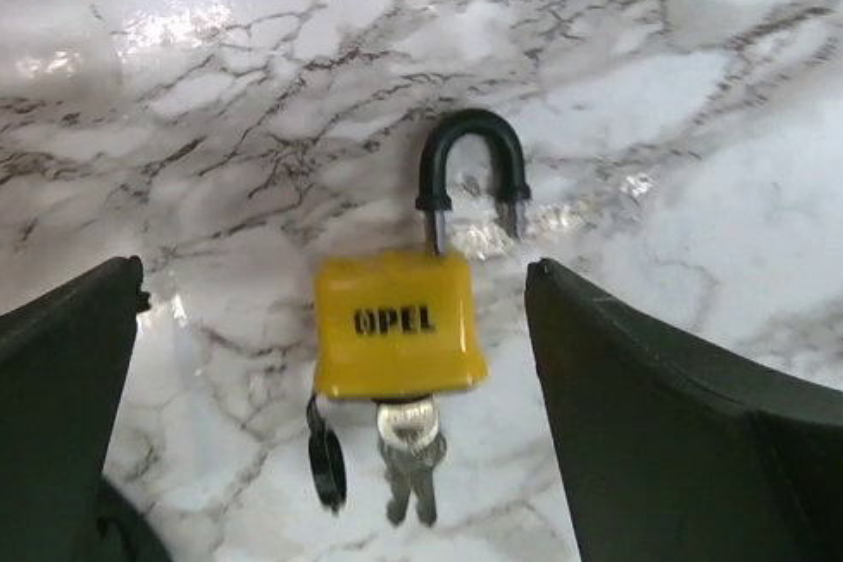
**I need to know whether the key seen at (412,440) is less than 4.1 centimeters from the hand's fingertips.**
no

**Please find the distance between the padlock seen at (393,311) and the gripper's fingertips.**
approx. 4.0 centimeters

**How much further along its pointing direction must the tool tip go to reach the level of the black shackle seen at (473,121)?**
approx. 5.7 centimeters

**Is the black shackle seen at (473,121) to the gripper's left or to its right?**
right

